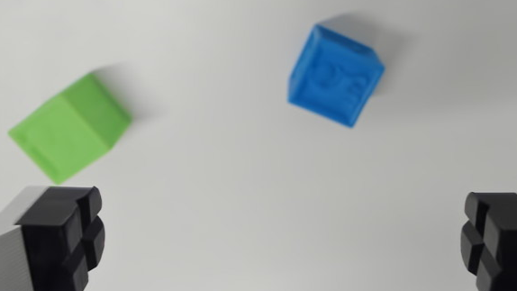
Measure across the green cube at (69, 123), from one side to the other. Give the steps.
Physical span ≈ 5.5 cm
Opposite edges: (50, 99), (97, 158)
Span in pixels = sqrt((97 - 50)^2 + (158 - 99)^2) = 75 px
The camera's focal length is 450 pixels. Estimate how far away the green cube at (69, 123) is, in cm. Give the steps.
Depth = focal length * physical span / span in pixels = 450 * 5.5 / 75 = 33.0 cm
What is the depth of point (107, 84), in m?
0.382
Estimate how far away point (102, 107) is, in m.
0.366
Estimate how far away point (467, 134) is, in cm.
39.6
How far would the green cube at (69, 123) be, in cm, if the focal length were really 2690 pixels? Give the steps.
Depth = focal length * physical span / span in pixels = 2690 * 5.5 / 75 = 197.3 cm
